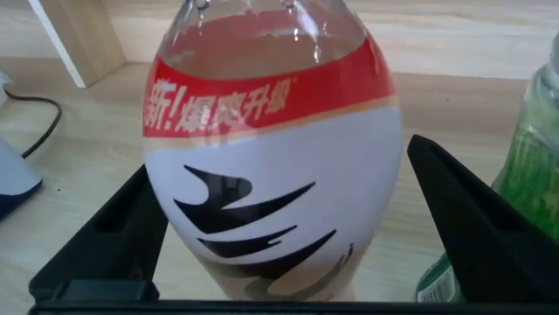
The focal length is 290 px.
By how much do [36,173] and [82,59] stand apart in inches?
9.20

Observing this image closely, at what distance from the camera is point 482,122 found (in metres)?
0.295

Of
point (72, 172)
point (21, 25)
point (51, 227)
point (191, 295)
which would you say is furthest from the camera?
point (21, 25)

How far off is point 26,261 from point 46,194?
0.237 feet

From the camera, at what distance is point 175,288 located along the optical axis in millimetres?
187

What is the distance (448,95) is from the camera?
33.3cm

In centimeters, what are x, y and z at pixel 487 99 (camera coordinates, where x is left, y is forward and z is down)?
(-23.6, 32.2, -6.7)

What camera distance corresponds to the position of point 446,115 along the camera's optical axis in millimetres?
307

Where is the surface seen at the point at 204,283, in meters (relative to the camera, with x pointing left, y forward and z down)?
(0.050, 0.188, 0.083)

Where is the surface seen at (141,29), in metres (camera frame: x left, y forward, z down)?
(0.218, 0.448, -0.204)

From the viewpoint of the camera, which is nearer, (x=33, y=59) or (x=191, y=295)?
(x=191, y=295)

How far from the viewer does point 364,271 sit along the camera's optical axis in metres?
0.190

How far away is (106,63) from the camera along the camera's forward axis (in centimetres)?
46.2

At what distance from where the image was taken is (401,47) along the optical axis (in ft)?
1.187

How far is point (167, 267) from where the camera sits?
198mm

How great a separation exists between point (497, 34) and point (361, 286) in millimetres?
329

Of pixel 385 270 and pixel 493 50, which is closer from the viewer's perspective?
pixel 385 270

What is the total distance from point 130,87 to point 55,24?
4.80 inches

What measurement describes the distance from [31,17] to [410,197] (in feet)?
2.187

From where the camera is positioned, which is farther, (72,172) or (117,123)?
(117,123)

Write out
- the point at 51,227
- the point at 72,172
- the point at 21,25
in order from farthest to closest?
1. the point at 21,25
2. the point at 72,172
3. the point at 51,227

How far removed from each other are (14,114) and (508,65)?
63.9 centimetres

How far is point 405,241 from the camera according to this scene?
20.0 cm
